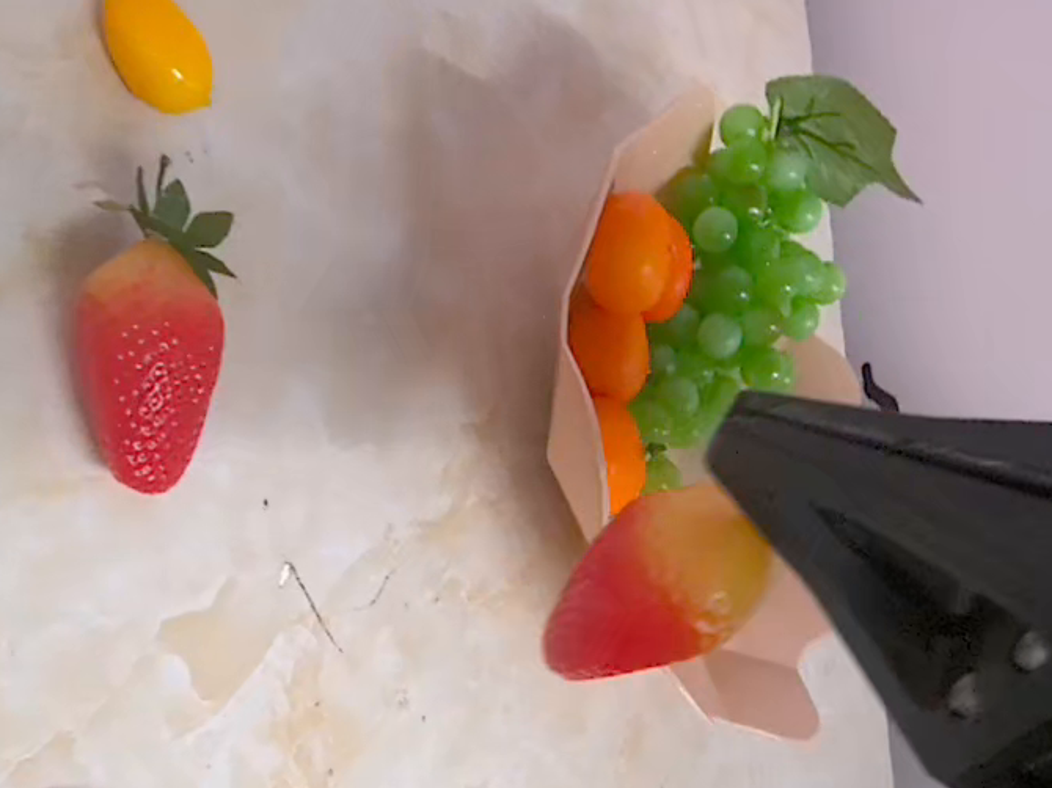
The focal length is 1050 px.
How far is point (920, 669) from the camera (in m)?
0.206
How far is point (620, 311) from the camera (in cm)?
40.6
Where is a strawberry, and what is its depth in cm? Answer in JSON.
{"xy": [146, 338], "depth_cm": 25.8}
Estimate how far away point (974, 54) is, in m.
0.751
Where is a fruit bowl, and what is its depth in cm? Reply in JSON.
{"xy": [752, 691], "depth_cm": 43.9}
